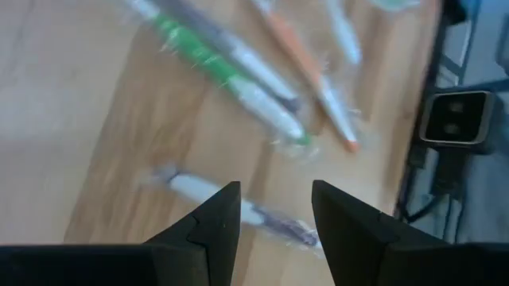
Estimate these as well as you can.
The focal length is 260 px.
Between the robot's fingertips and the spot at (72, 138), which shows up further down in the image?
the robot's fingertips
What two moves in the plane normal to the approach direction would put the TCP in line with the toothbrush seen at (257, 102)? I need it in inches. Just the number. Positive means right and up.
-0.4, 1.0
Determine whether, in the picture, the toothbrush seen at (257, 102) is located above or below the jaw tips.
above
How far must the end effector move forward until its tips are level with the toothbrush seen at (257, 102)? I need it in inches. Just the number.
2.5
